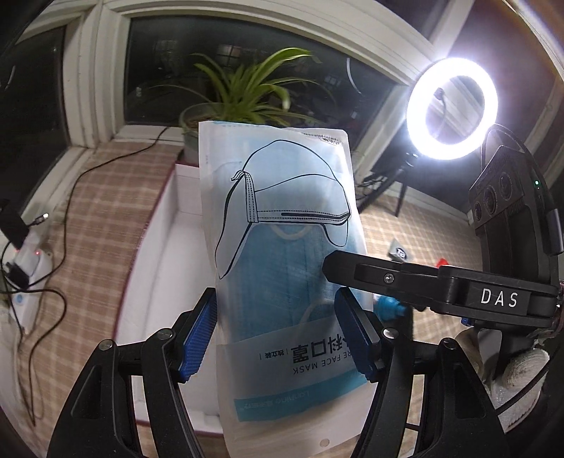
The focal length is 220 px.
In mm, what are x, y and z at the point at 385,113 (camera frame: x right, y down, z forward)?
(274, -309, 443)

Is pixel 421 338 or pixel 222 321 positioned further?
pixel 421 338

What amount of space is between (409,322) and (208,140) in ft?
1.416

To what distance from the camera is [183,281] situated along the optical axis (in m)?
0.277

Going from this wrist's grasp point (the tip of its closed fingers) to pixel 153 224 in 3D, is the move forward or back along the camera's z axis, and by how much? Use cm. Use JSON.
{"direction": "forward", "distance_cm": 9.1}

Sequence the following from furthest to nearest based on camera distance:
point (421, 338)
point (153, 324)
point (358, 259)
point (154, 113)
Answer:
1. point (154, 113)
2. point (421, 338)
3. point (153, 324)
4. point (358, 259)

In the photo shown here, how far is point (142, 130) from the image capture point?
0.418 m

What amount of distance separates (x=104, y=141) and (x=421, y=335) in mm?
851

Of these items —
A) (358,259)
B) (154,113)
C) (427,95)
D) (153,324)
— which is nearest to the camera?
(358,259)

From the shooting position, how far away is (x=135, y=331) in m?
0.186

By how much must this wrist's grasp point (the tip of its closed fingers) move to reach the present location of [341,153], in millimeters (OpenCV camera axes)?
(52, -100, 32)

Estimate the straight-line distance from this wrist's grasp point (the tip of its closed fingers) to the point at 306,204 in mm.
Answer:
56

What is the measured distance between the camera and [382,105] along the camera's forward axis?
441 mm

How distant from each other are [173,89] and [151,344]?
52.0 centimetres

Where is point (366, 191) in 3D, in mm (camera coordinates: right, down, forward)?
(257, -127, 589)

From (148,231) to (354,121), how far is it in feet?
1.736

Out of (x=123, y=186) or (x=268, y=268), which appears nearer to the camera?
(x=268, y=268)

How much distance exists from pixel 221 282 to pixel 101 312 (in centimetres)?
24.1

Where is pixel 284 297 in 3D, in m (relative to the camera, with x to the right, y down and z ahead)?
(0.004, 0.033, 0.112)

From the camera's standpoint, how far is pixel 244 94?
1.015 feet

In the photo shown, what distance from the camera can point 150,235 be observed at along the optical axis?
0.222 m

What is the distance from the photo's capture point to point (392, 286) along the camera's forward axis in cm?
8.9

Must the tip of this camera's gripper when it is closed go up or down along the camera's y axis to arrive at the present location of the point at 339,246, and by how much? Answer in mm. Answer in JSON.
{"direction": "up", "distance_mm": 28}

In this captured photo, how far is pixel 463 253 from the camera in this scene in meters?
0.639

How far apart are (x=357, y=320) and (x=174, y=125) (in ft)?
1.854

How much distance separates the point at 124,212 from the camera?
304mm

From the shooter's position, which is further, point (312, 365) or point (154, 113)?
point (154, 113)
